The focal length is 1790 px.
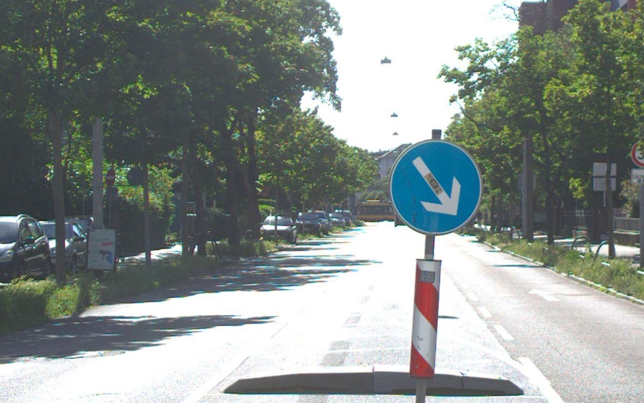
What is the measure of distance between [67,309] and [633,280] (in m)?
13.2

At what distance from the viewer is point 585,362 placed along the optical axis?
18902mm

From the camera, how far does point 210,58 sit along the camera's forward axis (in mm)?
32407

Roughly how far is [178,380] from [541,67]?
48.8 metres

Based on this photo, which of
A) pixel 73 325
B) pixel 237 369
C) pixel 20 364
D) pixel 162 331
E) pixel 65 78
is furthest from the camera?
pixel 65 78

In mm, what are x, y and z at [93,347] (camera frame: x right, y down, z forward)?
(-2755, 1742, 21588)

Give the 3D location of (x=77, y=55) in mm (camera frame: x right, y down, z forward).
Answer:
(-4540, -2678, 33308)

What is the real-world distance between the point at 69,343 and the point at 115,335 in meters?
0.95

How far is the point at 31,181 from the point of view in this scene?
68331 mm

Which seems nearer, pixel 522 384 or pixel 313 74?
pixel 522 384

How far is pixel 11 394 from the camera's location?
1559 cm

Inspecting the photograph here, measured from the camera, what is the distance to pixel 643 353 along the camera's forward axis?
805 inches

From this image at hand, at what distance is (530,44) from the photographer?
65.1 metres

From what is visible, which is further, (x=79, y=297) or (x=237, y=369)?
(x=79, y=297)

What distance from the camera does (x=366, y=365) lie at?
1811cm

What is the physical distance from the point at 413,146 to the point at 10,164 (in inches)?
2264

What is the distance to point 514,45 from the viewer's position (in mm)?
64847

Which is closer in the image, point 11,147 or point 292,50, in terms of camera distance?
point 292,50

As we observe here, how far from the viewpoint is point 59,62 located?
3361 centimetres

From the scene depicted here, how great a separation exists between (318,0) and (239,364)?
52.5 metres

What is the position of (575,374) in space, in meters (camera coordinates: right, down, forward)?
(2.49, 1.68, 17.51)

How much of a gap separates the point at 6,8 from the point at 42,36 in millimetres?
3254

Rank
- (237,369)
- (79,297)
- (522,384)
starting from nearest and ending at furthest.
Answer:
1. (522,384)
2. (237,369)
3. (79,297)
